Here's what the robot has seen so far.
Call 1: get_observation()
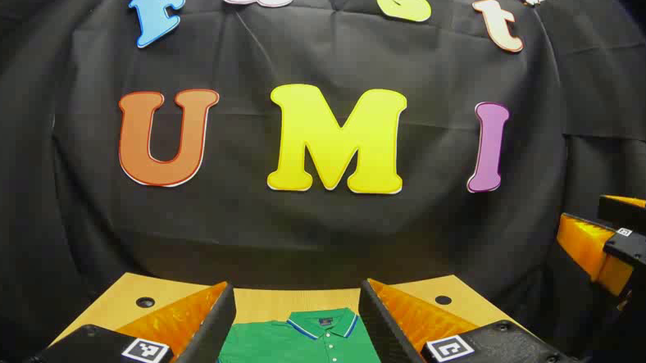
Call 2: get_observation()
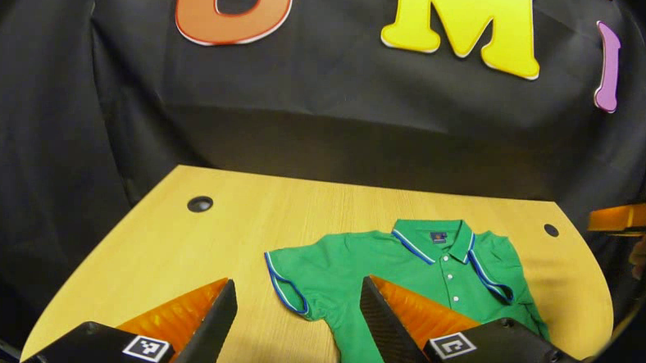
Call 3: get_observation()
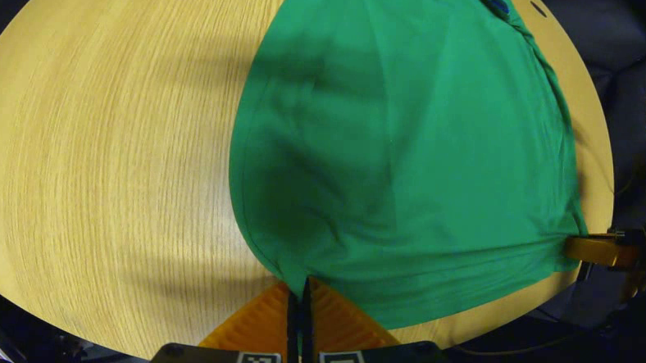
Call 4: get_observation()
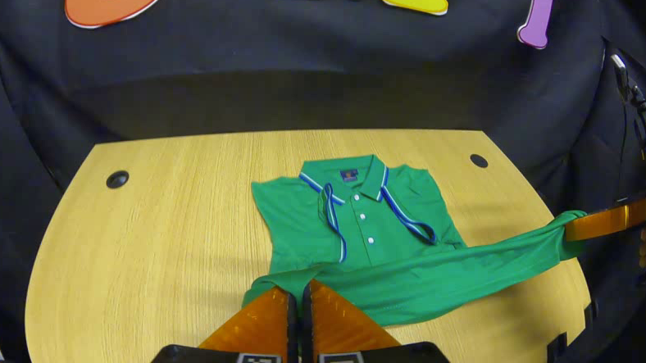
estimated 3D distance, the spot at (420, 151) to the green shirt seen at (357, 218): 27.4 centimeters.
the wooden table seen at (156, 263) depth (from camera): 30.7 centimeters.
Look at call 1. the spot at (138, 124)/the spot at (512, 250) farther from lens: The spot at (512, 250).
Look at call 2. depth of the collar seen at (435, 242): 42.1 centimeters.
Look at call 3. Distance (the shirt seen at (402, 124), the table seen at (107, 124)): 21.4 centimeters.
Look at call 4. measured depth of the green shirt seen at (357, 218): 41.1 centimeters.
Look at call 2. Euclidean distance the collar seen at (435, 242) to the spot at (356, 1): 51.0 centimeters.
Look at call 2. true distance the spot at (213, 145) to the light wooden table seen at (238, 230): 25.0 centimeters.
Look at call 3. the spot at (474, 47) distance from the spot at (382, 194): 20.6 centimeters.
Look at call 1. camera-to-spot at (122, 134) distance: 55.7 centimeters.
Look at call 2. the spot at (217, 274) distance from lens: 32.9 centimeters.
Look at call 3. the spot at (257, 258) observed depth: 15.5 centimeters.
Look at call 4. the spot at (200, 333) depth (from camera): 24.6 centimeters.
